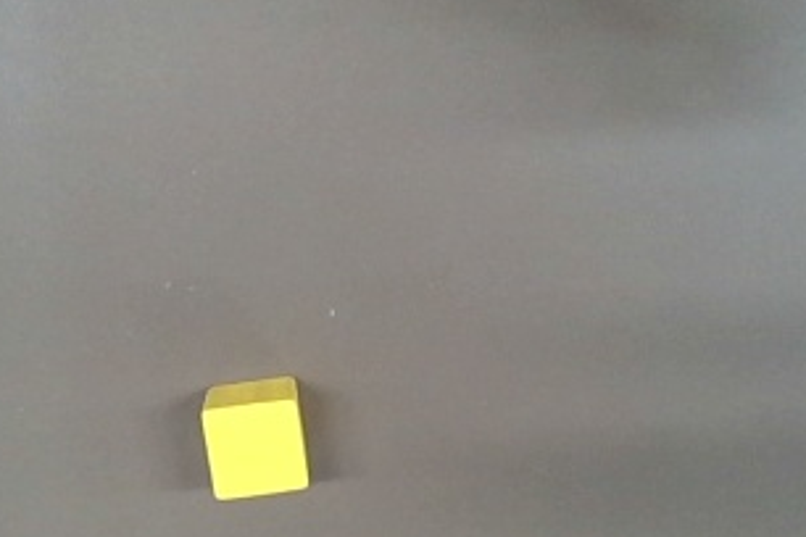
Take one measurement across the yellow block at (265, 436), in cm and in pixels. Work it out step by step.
Physical span ≈ 5.0 cm
Edges: (205, 445), (302, 432)
Span in pixels = √((302 − 205)² + (445 − 432)²) = 98 px
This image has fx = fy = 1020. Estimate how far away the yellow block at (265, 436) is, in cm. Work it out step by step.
Depth = focal length × physical span / span in pixels = 1020 × 5.0 / 98 = 52.0 cm
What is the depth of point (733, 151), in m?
0.544
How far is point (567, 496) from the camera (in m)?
0.577
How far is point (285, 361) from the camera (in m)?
0.565
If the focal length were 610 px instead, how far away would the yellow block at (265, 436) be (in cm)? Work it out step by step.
Depth = focal length × physical span / span in pixels = 610 × 5.0 / 98 = 31.1 cm
